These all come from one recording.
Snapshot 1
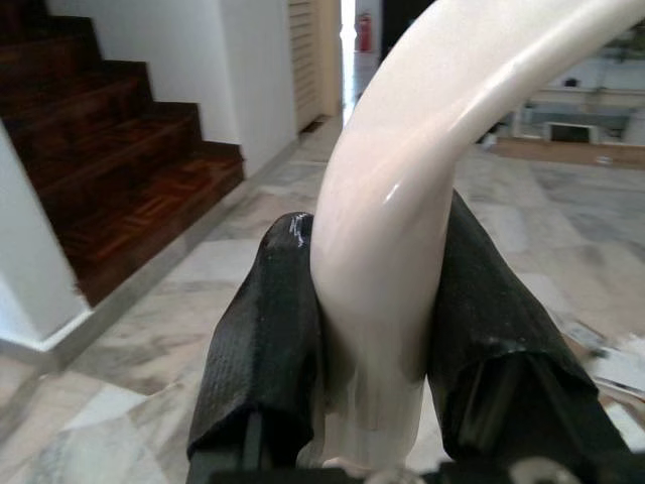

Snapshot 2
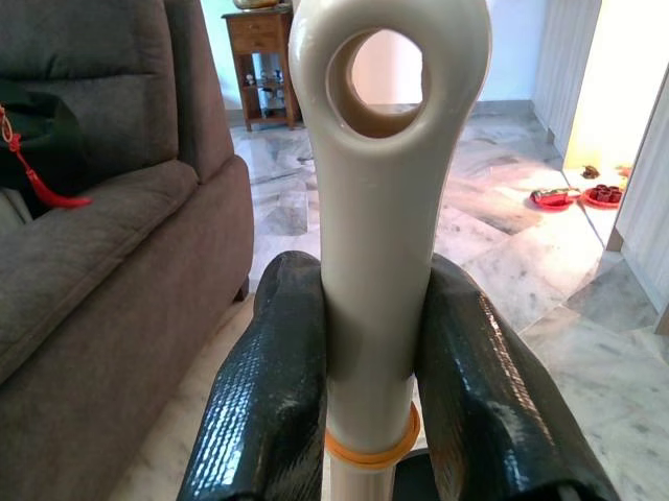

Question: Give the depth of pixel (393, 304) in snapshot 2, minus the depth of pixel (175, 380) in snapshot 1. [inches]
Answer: -36.4

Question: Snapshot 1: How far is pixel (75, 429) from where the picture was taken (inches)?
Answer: 35.7

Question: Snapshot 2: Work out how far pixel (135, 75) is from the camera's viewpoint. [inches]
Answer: 32.8

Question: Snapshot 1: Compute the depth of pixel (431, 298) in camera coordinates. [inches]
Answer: 2.5

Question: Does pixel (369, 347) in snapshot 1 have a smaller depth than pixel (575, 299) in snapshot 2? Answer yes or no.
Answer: Yes

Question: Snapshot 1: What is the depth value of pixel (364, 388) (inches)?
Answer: 2.8

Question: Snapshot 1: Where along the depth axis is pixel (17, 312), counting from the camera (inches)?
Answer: 37.5

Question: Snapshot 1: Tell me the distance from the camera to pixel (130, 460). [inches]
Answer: 33.4

